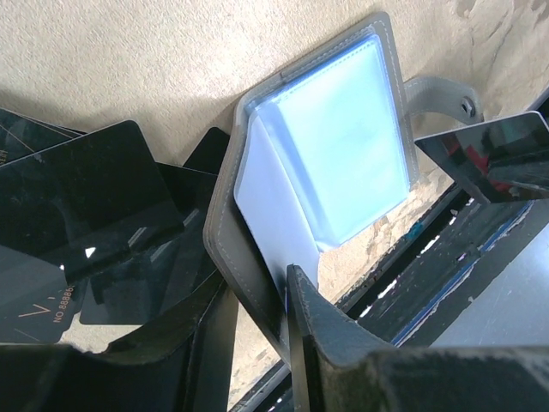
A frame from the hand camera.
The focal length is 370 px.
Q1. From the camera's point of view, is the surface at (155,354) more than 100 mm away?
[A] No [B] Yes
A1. A

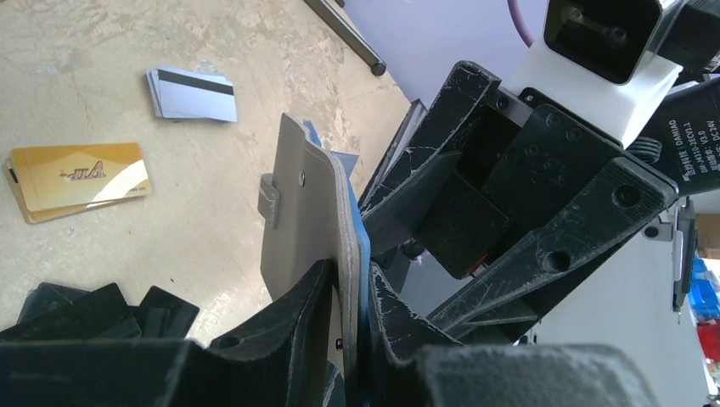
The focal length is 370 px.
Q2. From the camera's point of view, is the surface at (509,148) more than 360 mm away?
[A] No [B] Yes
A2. A

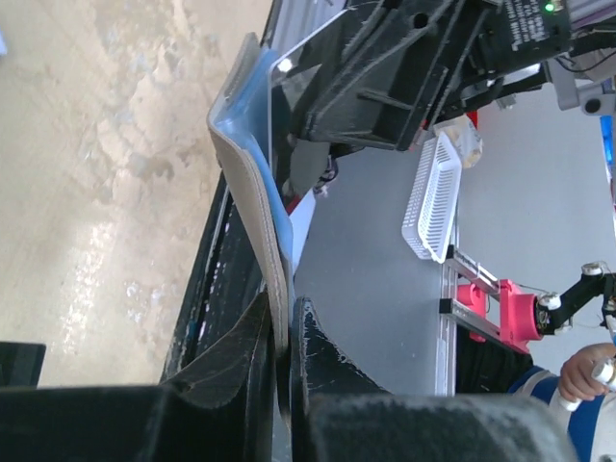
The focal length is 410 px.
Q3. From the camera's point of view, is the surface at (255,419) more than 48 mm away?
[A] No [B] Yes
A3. B

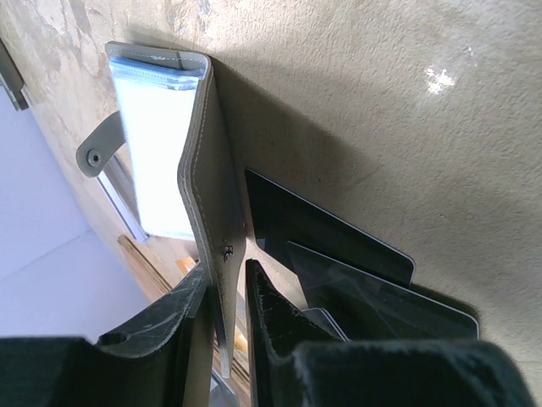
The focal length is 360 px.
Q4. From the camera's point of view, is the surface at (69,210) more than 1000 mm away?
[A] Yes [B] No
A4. B

